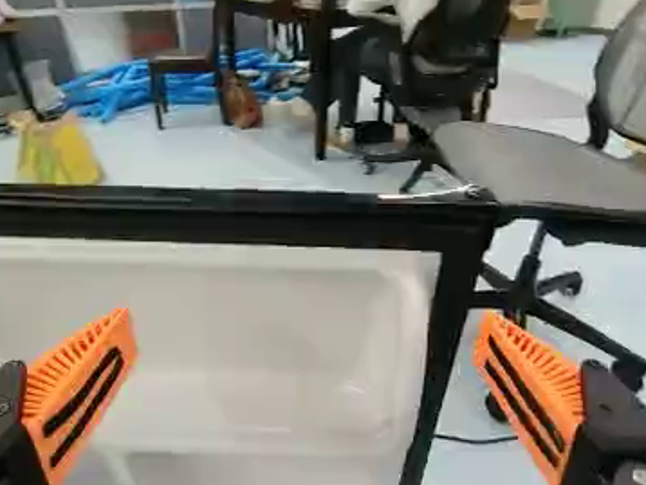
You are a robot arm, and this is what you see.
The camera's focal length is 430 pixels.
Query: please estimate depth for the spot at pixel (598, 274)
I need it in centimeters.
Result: Approx. 156.1cm.
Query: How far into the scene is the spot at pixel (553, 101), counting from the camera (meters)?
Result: Approx. 3.480m.
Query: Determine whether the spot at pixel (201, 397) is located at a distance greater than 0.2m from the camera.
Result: Yes.
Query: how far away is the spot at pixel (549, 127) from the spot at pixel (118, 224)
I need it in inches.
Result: Approx. 129.7in.
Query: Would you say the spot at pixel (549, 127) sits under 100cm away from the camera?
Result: No.
